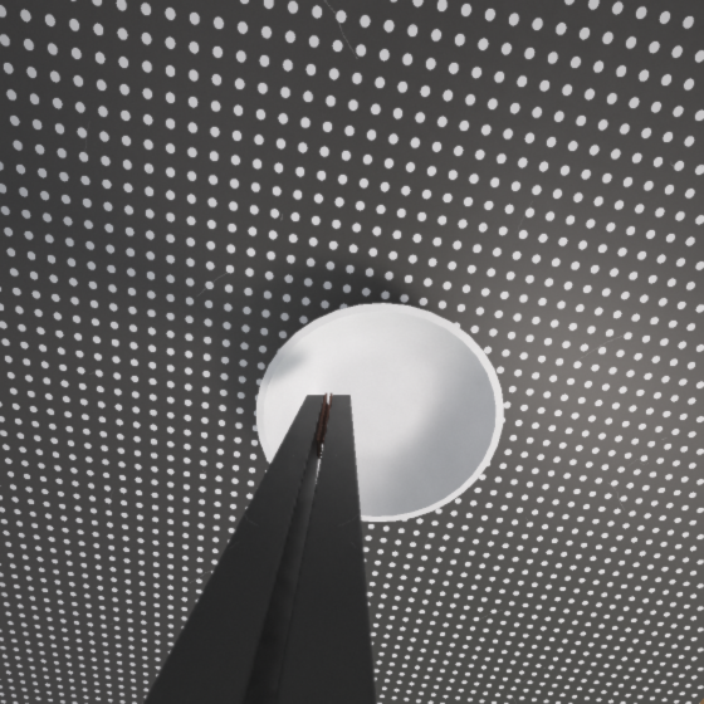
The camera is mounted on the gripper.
Is the fingertip distance to the spot at (54, 68) shorter than 23 centimeters?
Answer: Yep
my fingertips and the bowl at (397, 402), less than 2.7 centimeters apart?
Answer: Nope
distance gripper fingertips→the spot at (487, 521), in cm?
Answer: 12.5 centimeters, roughly.
What planar move lines the claw up with the spot at (482, 668), no forward motion, in cm?
Answer: It needs 9.3 centimeters right and 20.9 centimeters down.
